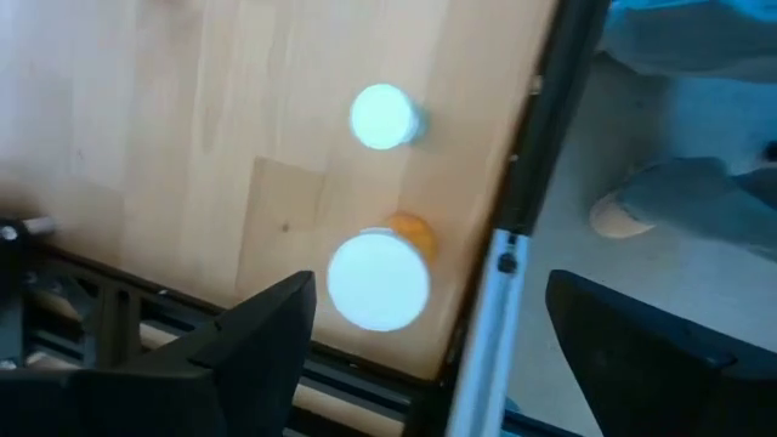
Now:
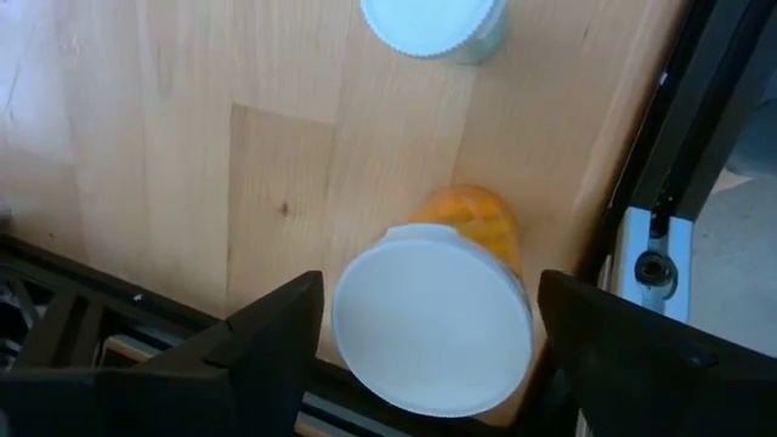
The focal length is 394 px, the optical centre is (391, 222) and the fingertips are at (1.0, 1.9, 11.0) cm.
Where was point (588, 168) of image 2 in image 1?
[474, 206]
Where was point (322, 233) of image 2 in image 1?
[312, 244]
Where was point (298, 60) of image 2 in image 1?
[303, 132]
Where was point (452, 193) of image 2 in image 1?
[396, 218]
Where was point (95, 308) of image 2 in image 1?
[134, 298]
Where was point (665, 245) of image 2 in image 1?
[514, 250]
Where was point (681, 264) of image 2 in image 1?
[522, 260]
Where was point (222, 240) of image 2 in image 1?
[236, 250]
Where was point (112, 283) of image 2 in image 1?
[141, 282]
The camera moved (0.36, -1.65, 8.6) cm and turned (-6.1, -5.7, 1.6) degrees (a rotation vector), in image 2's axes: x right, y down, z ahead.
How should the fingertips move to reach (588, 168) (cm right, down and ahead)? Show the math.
In image 1: (474, 206)
Lens distortion: small
Corrected for the turn = (474, 206) rotated by (6.1, 5.7, -1.6) degrees = (516, 160)
Parallax in x = 516 − 588 = -72 px
Pixels from centre = 516 − 391 = 125 px
Depth = (focal length × move right − pixels from centre × move ahead) ÷ parallax = (394 × 0.36 − 125 × 8.6) ÷ (-72) = (141.84 − 1075) ÷ (-72) = -933.16 ÷ (-72) = 13.0 cm
Right of the camera = (x − centre x) × depth ÷ focal length = (588 − 391) × 13.0 ÷ 394 = 6.5 cm
Down from the camera = (y − centre y) × depth ÷ focal length = (168 − 222) × 13.0 ÷ 394 = -1.8 cm
Offset = (right, down, depth) − fingertips = (6.5, -1.8, 13.0) − (1.0, 1.9, 11.0) = (5.5, -3.7, 2.0) cm
Between the fingers? no
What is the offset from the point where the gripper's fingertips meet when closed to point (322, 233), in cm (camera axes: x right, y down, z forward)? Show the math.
In image 1: (312, 244)
Lens distortion: small
Corrected for the turn = (312, 244) rotated by (6.1, 5.7, -1.6) degrees = (352, 204)
Parallax in x = 352 − 322 = 30 px
Pixels from centre = 352 − 391 = -39 px
Depth = (focal length × move right − pixels from centre × move ahead) ÷ parallax = (394 × 0.36 − (-39) × 8.6) ÷ 30 = (141.84 − (-335.4)) ÷ 30 = 477.24 ÷ 30 = 15.9 cm
Right of the camera = (x − centre x) × depth ÷ focal length = (322 − 391) × 15.9 ÷ 394 = -2.8 cm
Down from the camera = (y − centre y) × depth ÷ focal length = (233 − 222) × 15.9 ÷ 394 = 0.4 cm
Offset = (right, down, depth) − fingertips = (-2.8, 0.4, 15.9) − (1.0, 1.9, 11.0) = (-3.8, -1.5, 4.9) cm
Between the fingers? no
